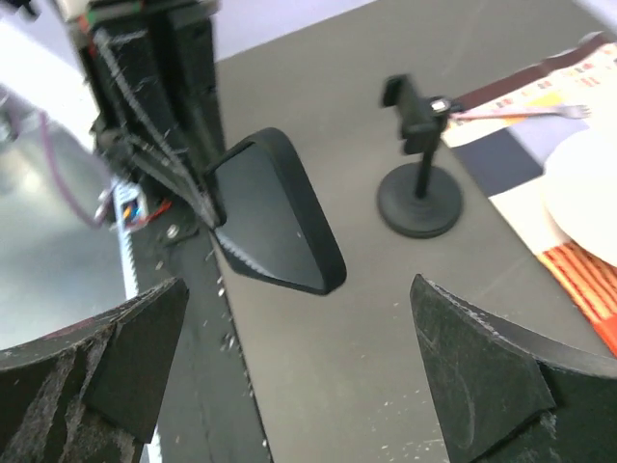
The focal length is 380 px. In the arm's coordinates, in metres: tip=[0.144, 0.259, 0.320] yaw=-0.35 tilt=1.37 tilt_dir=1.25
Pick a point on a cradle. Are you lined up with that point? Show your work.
Cradle: at (410, 101)
Spot straight below the gripper: (303, 297)
Gap right in the image ≈ 0.083 m
Gap up in the image ≈ 0.219 m
Image right, in the arm's axes = (cos(yaw), sin(yaw)) = (cos(-0.35), sin(-0.35)) = (0.939, -0.343)
Image up, in the arm's axes = (-sin(yaw), cos(yaw)) = (0.343, 0.939)
Move = gap right * image right + gap up * image up = 0.083 * (0.939, -0.343) + 0.219 * (0.343, 0.939) = (0.153, 0.177) m
Goal = tip + move = (0.144, 0.259) + (0.153, 0.177) = (0.297, 0.436) m
Distance to move = sqrt(0.153^2 + 0.177^2) = 0.234 m
Lined up (within 0.02 m)? 0.234 >= 0.02, so no
